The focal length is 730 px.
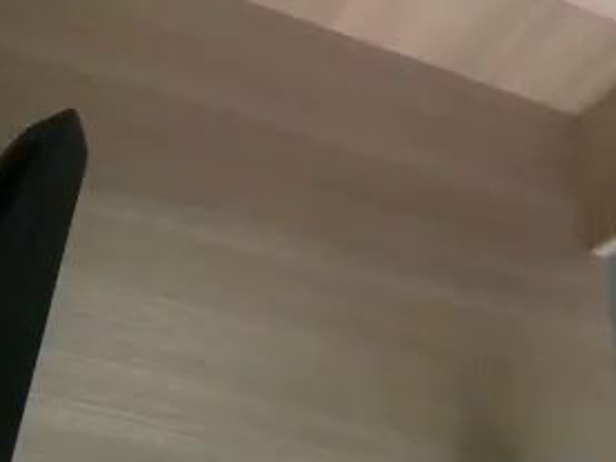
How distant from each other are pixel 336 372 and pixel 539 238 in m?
0.232

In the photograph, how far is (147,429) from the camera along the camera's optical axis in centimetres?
45.2

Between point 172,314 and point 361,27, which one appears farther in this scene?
point 361,27

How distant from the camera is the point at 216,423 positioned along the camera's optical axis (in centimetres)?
46.9

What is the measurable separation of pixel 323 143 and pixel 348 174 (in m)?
0.032

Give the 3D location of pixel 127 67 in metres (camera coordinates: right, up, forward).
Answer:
(-0.133, 0.122, 0.532)

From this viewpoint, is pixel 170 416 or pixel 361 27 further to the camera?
pixel 361 27

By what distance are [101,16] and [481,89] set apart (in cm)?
34.0

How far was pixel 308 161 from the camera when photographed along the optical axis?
564mm

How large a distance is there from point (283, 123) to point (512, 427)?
0.944 ft

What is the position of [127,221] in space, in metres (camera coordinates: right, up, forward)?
(-0.121, 0.008, 0.493)

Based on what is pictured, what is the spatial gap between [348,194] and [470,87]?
178mm

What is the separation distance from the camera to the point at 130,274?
0.481 meters

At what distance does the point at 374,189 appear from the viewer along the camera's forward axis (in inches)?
22.80

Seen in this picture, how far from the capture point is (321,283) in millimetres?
534

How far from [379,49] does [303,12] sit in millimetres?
78

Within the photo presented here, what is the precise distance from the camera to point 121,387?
0.454 meters

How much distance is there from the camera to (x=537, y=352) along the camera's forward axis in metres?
0.586

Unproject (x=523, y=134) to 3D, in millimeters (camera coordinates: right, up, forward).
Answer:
(200, 90, 662)

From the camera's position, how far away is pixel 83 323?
0.459 m
